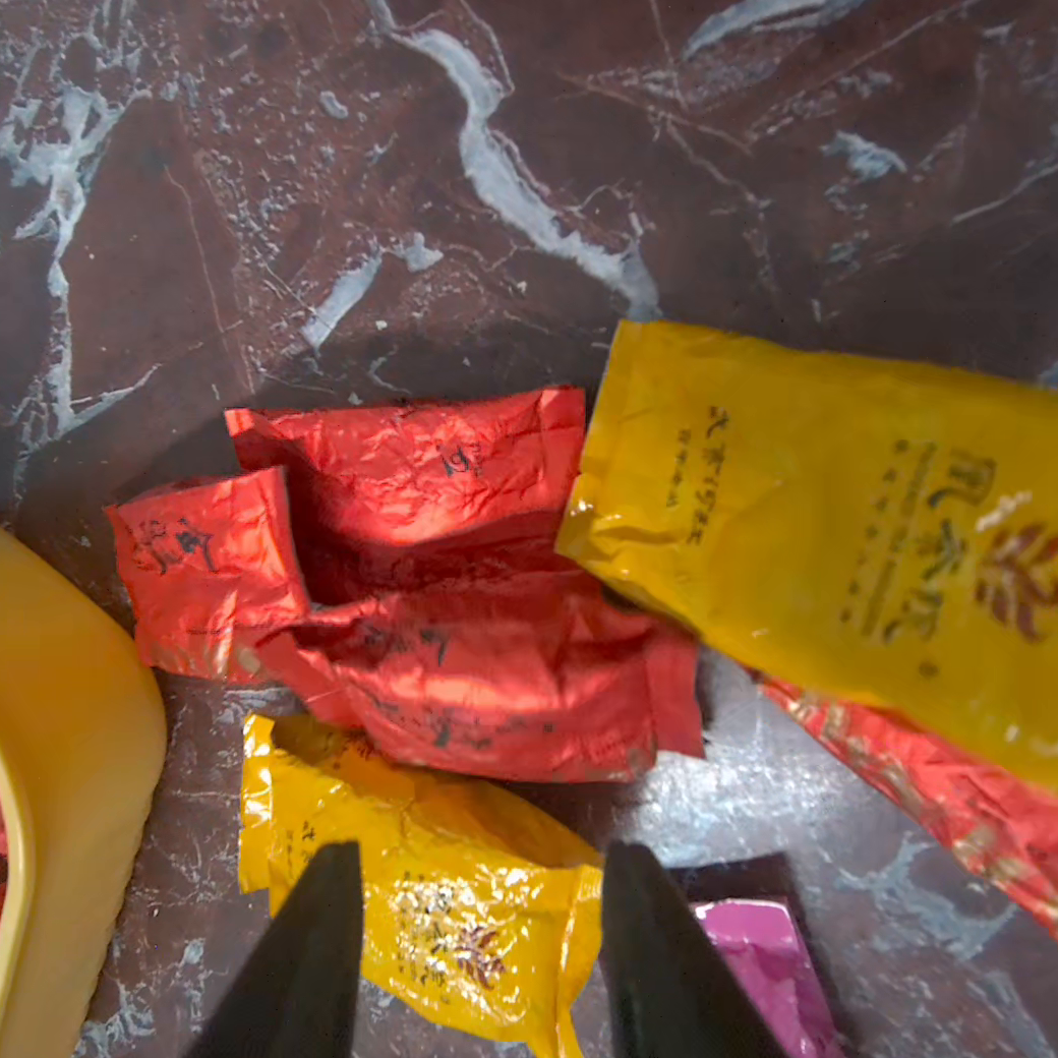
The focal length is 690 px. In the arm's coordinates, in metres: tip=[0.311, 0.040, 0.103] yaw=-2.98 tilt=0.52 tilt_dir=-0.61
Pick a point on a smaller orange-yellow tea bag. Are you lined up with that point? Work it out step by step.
Smaller orange-yellow tea bag: pixel (994, 557)
Spot straight below the gripper: (581, 711)
Error right in the image ≈ 0.064 m
Error up in the image ≈ 0.041 m
Image right, in the arm's axes = (cos(yaw), sin(yaw)) = (cos(-2.98), sin(-2.98)) = (-0.987, -0.161)
Image up, in the arm's axes = (-sin(yaw), cos(yaw)) = (0.161, -0.987)
Move = error right × image right + error up × image up = 0.064 × (-0.987, -0.161) + 0.041 × (0.161, -0.987) = (-0.057, -0.051) m
New position = tip + move = (0.311, 0.040) + (-0.057, -0.051) = (0.254, -0.011) m
Distance to move = √((-0.057)² + (-0.051)²) = 0.076 m
Lined up (within 0.02 m)? 0.076 ≥ 0.02, so no
